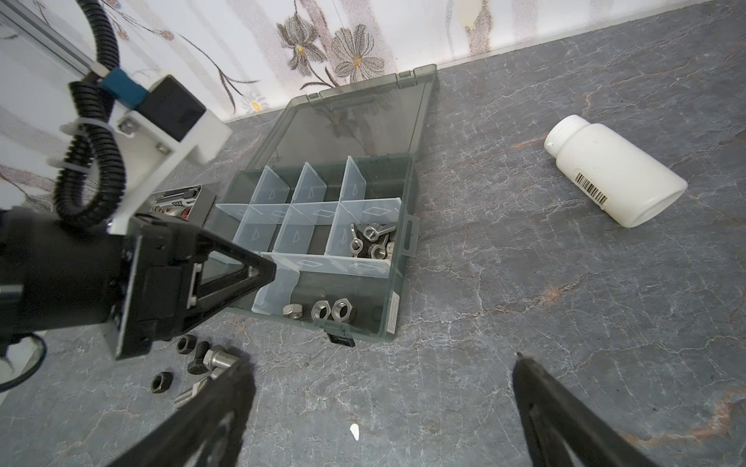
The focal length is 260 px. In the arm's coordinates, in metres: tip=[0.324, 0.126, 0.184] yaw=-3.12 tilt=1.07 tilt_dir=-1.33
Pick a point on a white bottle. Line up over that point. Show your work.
White bottle: pixel (609, 174)
Spot straight below the gripper: (453, 394)
Error right in the picture ≈ 0.158 m
Error up in the picture ≈ 0.148 m
Picture right, in the arm's axes = (cos(yaw), sin(yaw)) = (cos(-3.12), sin(-3.12)) = (-1.000, -0.022)
Picture up, in the arm's axes = (-sin(yaw), cos(yaw)) = (0.022, -1.000)
Move = error right × picture right + error up × picture up = 0.158 × (-1.000, -0.022) + 0.148 × (0.022, -1.000) = (-0.155, -0.151) m
Goal = tip + move = (0.324, 0.126) + (-0.155, -0.151) = (0.169, -0.025) m
Distance to move = √((-0.155)² + (-0.151)²) = 0.216 m
Lined up already (within 0.02 m)? 0.216 ≥ 0.02, so no
